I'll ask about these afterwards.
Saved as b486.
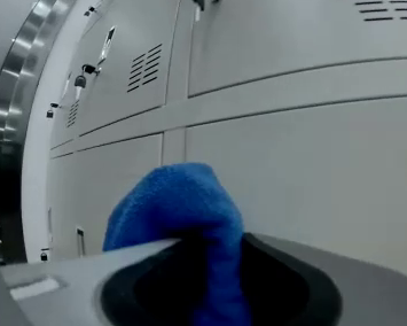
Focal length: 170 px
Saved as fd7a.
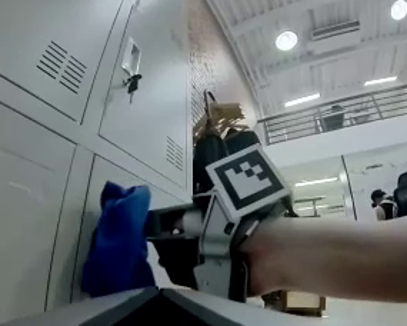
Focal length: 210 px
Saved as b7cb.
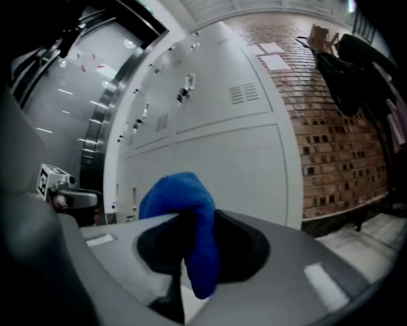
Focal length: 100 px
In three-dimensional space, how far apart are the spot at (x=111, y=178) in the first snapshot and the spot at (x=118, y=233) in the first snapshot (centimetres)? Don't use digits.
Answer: sixteen centimetres
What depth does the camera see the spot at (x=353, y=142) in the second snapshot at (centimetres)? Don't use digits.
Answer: three hundred eighty-two centimetres
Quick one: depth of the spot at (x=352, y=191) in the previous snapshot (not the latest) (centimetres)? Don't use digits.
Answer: three hundred sixty-eight centimetres
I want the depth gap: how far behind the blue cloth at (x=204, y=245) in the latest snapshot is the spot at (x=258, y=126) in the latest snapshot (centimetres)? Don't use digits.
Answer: nine centimetres
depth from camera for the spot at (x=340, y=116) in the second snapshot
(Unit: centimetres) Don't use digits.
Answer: four hundred twenty-five centimetres
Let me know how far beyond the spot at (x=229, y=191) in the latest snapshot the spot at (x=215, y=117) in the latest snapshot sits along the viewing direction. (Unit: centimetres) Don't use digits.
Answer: four centimetres
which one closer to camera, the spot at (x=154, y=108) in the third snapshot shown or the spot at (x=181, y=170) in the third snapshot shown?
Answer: the spot at (x=181, y=170) in the third snapshot shown
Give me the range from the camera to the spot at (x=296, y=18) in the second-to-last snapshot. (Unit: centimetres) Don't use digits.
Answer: three hundred fifty-nine centimetres
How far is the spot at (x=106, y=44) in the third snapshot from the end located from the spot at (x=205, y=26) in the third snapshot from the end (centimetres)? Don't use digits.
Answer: thirty-three centimetres
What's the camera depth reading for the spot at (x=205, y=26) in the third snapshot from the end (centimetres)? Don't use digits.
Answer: seventeen centimetres
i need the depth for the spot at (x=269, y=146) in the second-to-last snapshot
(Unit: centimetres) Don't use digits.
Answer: four hundred forty-three centimetres
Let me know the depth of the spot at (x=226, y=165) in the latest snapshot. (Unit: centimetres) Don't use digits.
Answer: twenty centimetres
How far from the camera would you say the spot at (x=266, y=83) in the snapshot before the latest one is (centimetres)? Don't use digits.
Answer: four hundred fifty centimetres
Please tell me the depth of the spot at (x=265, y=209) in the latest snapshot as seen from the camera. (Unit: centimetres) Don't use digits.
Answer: fifteen centimetres
